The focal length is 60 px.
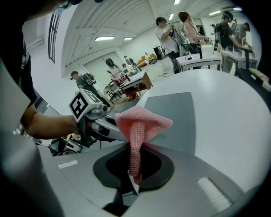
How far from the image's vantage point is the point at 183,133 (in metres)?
0.108

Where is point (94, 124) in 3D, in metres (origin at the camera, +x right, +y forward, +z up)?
(-0.100, 0.142, -0.036)

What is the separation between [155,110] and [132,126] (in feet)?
0.396

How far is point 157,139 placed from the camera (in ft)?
0.442

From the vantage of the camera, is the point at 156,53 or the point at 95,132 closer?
the point at 95,132

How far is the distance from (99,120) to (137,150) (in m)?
0.123

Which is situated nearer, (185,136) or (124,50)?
(185,136)

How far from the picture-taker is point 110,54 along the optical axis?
4049 millimetres

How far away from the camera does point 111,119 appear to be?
0.653 feet

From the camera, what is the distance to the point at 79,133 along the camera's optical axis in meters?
0.139

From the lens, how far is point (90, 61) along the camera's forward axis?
9.331ft

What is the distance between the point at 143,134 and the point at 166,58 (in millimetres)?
5839

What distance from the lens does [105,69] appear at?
145.03 inches

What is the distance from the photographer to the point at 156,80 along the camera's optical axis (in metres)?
2.301

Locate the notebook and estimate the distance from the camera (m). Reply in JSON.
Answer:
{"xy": [169, 114], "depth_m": 0.155}

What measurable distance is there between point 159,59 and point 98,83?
508.7 cm

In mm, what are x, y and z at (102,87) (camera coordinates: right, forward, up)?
(-1949, 3477, 1317)

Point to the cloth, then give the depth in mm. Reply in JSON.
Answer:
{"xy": [142, 120], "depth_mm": 89}

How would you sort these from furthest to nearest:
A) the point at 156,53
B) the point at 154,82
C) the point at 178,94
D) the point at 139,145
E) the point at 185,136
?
1. the point at 156,53
2. the point at 154,82
3. the point at 178,94
4. the point at 185,136
5. the point at 139,145
